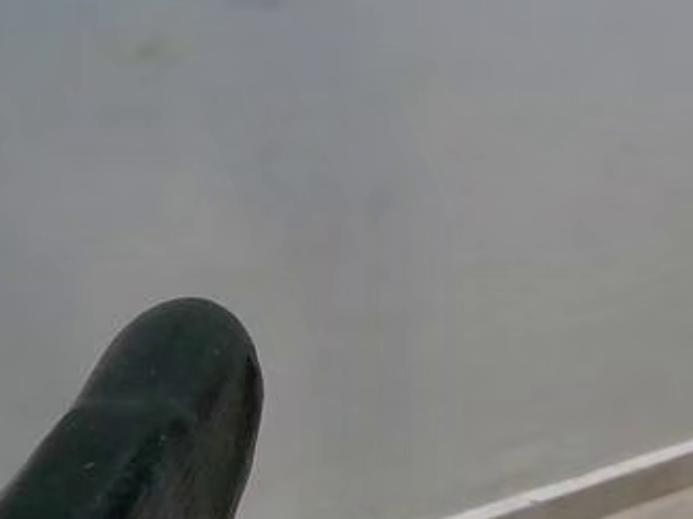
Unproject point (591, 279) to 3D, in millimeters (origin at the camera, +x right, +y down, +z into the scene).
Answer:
(229, 19, 776)

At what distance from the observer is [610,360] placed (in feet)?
2.792

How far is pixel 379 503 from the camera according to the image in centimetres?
87.4

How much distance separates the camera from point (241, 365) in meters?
0.097

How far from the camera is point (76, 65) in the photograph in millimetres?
533

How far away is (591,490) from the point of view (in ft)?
3.193

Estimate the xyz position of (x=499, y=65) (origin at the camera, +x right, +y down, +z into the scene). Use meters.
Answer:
(0.110, -0.138, 0.611)

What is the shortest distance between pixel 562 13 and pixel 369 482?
487 millimetres

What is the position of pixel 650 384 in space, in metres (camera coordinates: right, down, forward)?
(0.334, 0.137, 0.898)

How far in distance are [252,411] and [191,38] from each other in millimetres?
472

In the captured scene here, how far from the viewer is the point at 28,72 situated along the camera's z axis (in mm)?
528

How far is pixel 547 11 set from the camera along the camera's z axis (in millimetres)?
595

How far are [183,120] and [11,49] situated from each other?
0.337ft

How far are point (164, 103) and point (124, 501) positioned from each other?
0.516 meters

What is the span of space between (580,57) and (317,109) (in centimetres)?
20.2

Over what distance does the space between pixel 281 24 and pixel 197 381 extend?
49.2 cm

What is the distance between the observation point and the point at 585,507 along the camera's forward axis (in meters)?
0.991

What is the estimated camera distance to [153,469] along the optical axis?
0.228 ft
